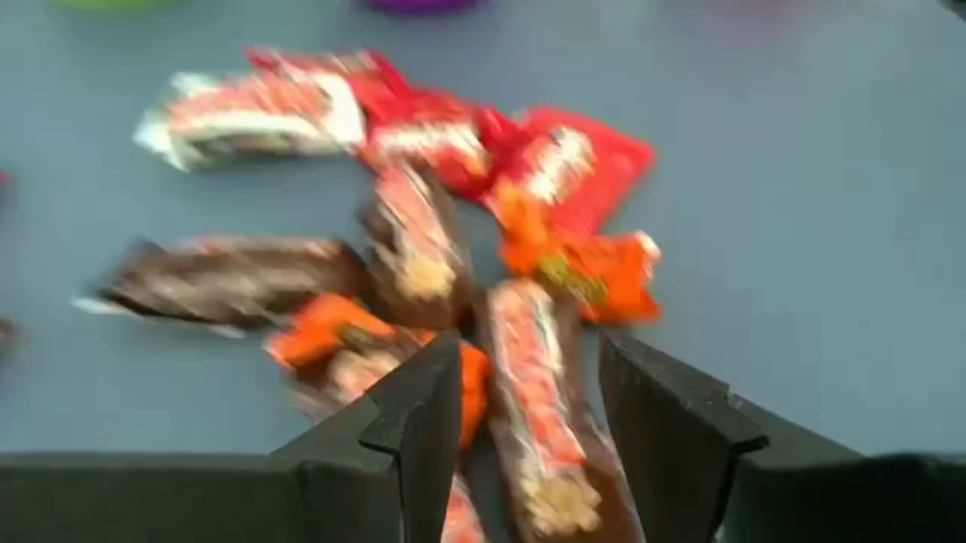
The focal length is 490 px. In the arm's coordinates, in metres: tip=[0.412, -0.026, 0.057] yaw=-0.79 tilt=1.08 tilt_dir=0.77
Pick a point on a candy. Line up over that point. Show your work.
Candy: at (519, 355)
Spot straight below the gripper: (521, 430)
Error right in the image ≈ 0.001 m
Error up in the image ≈ 0.022 m
Image right, in the arm's axes = (cos(yaw), sin(yaw)) = (cos(-0.79), sin(-0.79)) = (0.704, -0.710)
Image up, in the arm's axes = (-sin(yaw), cos(yaw)) = (0.710, 0.704)
Move = error right * image right + error up * image up = 0.001 * (0.704, -0.710) + 0.022 * (0.710, 0.704) = (0.016, 0.015) m
New position = tip + move = (0.412, -0.026) + (0.016, 0.015) = (0.428, -0.011) m
Distance to move = sqrt(0.016^2 + 0.015^2) = 0.022 m
Lined up before moving (within 0.02 m)? 0.022 >= 0.02, so no
